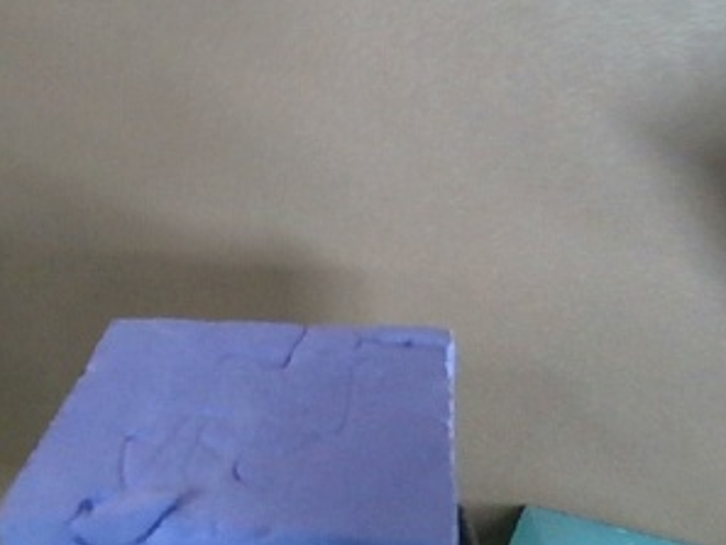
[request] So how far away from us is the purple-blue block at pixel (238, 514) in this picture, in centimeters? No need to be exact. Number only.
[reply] 12
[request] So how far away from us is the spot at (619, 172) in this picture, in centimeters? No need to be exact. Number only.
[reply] 21
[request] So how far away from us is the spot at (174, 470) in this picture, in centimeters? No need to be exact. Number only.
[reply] 13
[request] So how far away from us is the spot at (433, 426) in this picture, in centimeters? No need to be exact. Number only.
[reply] 14
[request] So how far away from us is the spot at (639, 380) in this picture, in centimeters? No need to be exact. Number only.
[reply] 22
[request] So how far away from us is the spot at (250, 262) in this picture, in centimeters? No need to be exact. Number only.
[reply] 21
